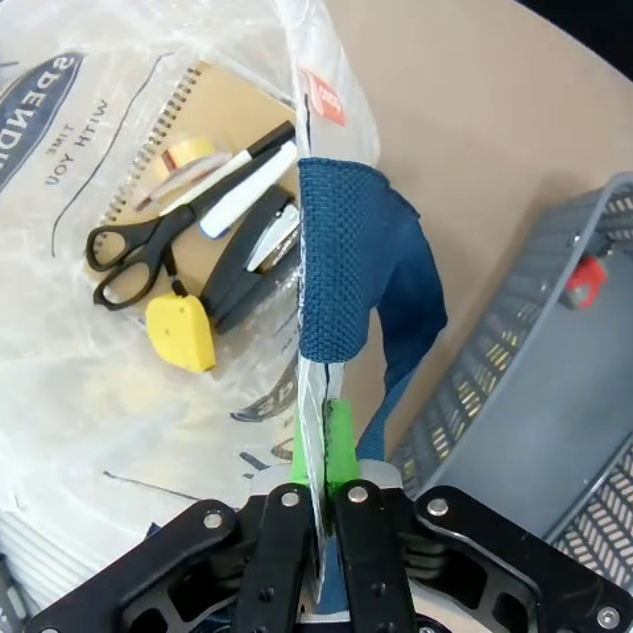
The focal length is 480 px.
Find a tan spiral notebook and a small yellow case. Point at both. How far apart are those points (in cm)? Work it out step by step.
Tan spiral notebook: at (215, 104), depth: about 36.6 cm
Small yellow case: at (177, 319), depth: about 35.0 cm
Offset across the image: about 18.0 cm
Depth offset = 36.6 - 35.0 = 1.6 cm
Total distance = sqrt(offset across the image^2 + depth offset^2) = sqrt(18.0^2 + 1.6^2) = 18.1 cm
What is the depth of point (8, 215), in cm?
41.5
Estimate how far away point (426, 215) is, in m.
0.357
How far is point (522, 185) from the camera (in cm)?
34.0
